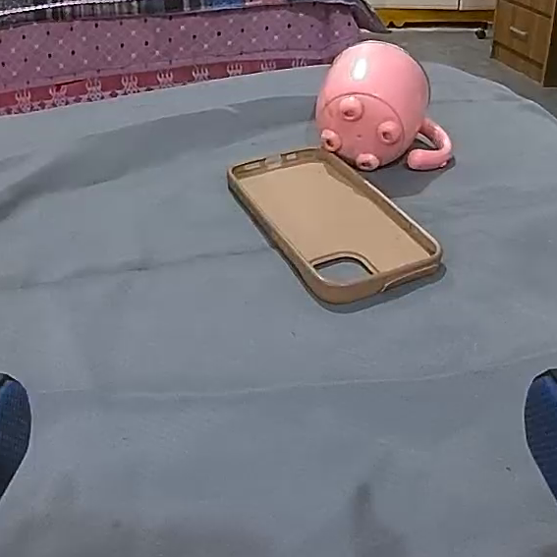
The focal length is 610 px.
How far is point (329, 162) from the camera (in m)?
0.408
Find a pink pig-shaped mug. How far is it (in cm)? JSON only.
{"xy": [374, 91], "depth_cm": 38.4}
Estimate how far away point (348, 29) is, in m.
1.257
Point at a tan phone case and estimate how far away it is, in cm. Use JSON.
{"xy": [309, 202], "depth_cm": 36.8}
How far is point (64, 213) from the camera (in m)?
0.354
